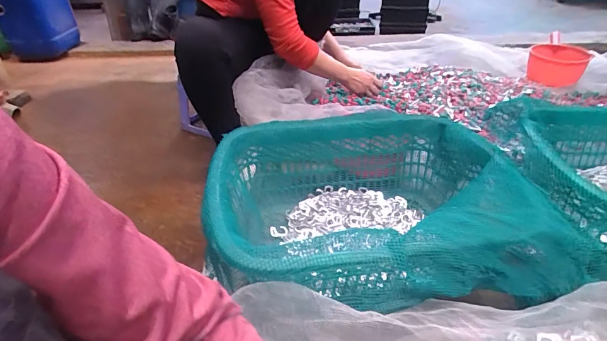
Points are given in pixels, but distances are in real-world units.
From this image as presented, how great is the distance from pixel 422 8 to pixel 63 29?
85.05 inches

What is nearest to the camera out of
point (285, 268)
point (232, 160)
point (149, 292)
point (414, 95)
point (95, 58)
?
point (149, 292)

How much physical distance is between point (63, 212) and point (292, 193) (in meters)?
0.544

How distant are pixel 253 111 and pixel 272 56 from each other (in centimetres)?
18.4

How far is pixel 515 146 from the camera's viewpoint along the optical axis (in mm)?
856

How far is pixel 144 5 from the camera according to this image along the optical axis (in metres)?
2.390

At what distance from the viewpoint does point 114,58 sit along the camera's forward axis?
2009 mm

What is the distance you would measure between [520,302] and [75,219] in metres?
0.495

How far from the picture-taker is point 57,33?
2.109 meters

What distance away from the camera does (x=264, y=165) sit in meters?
0.712

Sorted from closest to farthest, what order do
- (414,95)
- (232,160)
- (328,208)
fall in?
1. (232,160)
2. (328,208)
3. (414,95)

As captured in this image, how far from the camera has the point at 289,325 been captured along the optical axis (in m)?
0.396

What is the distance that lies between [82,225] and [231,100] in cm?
75.8

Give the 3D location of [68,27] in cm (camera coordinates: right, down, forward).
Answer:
(-136.3, -82.8, 217.5)

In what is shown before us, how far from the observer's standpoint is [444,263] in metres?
0.442

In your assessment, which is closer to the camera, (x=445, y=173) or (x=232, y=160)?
(x=232, y=160)

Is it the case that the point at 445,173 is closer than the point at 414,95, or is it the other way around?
the point at 445,173

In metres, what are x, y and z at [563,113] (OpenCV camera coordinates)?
(0.513, -0.112, 0.733)

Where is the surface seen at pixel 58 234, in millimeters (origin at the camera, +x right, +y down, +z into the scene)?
(-133, 35, 204)

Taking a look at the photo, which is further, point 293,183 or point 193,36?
point 193,36

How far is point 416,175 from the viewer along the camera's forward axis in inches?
29.82

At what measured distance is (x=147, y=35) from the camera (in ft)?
7.779

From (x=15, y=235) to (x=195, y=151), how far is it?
107.8cm
